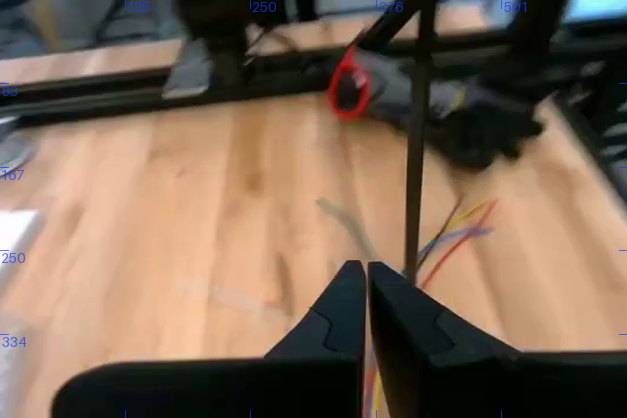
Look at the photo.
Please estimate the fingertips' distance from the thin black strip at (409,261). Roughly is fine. 213 mm
